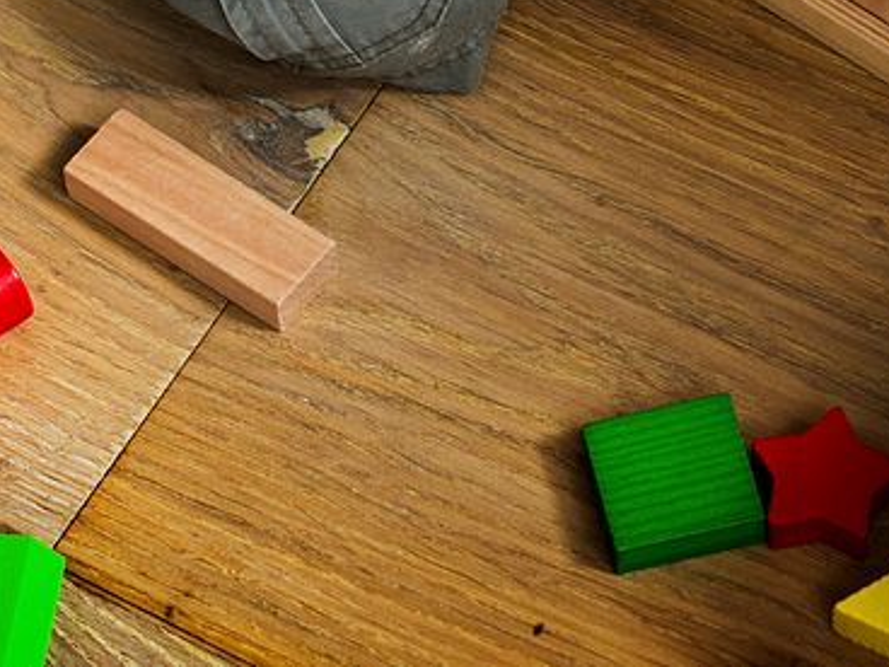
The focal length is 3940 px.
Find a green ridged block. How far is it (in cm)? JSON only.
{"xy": [675, 482], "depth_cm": 106.6}
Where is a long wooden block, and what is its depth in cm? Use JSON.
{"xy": [199, 218], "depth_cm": 110.9}
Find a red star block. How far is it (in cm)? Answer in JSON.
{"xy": [824, 484], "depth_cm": 106.3}
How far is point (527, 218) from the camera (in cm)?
113.1
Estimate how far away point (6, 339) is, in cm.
110.6
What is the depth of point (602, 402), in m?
1.094
